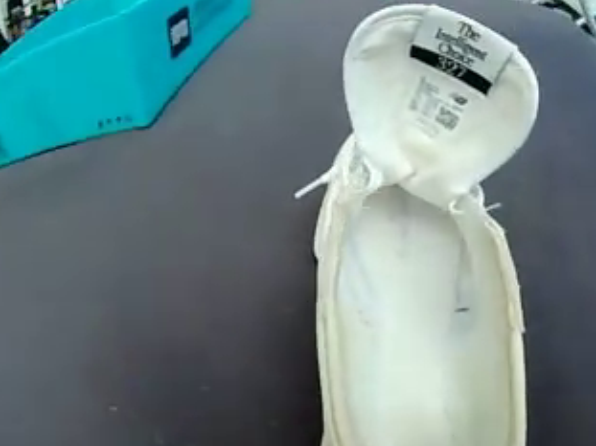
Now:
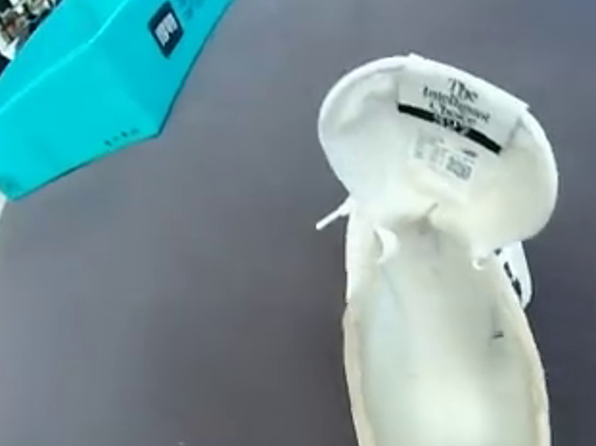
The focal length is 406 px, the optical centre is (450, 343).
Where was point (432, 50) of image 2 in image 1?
hidden
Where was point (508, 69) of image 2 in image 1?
hidden
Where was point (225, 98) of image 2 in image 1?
[216, 109]
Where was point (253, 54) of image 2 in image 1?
[248, 77]
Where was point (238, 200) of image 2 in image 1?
[216, 194]
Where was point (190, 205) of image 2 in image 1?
[168, 194]
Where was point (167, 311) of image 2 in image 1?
[127, 286]
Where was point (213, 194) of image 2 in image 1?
[192, 187]
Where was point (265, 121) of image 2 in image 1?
[252, 132]
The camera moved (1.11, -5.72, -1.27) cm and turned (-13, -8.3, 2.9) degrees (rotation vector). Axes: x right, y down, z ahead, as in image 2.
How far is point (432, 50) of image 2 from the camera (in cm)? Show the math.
In image 1: hidden, so can't triangulate
Depth by eye ≈ 31.9 cm
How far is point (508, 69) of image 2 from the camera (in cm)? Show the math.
In image 1: hidden, so can't triangulate
Depth by eye ≈ 31.7 cm
